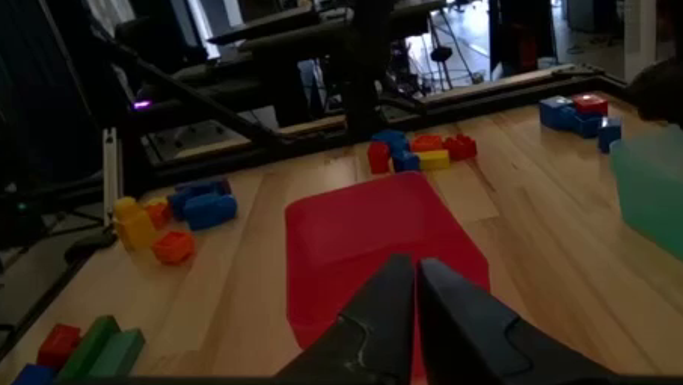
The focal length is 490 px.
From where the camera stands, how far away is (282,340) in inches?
15.04

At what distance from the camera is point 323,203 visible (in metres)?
0.45

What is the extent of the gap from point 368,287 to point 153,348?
381 millimetres

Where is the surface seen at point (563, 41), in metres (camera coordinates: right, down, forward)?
(1.769, -1.203, 3.791)

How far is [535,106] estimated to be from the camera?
729mm

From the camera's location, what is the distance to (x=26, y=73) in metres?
3.13

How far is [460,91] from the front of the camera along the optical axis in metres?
0.84

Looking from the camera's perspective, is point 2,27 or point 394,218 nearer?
point 394,218

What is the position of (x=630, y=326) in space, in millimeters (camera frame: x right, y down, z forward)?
(188, 87, 306)

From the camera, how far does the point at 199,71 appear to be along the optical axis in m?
1.20

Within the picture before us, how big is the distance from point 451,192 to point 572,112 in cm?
20.8

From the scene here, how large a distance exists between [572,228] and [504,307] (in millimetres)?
386

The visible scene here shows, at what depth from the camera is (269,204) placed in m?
0.63

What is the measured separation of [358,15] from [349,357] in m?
0.63

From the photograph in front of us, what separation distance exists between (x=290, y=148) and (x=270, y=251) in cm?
28.4

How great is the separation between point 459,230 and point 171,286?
309 millimetres

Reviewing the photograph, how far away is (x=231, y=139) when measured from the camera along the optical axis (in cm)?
86.9

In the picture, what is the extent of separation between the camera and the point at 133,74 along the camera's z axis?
728 millimetres

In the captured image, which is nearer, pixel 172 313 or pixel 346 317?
pixel 346 317

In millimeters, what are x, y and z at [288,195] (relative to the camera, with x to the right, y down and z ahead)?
(-67, 4, 640)

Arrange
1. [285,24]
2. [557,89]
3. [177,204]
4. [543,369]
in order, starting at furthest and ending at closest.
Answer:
[285,24], [557,89], [177,204], [543,369]

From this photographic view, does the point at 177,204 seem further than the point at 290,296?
Yes

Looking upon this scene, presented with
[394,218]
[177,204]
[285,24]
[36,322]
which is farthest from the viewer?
[285,24]
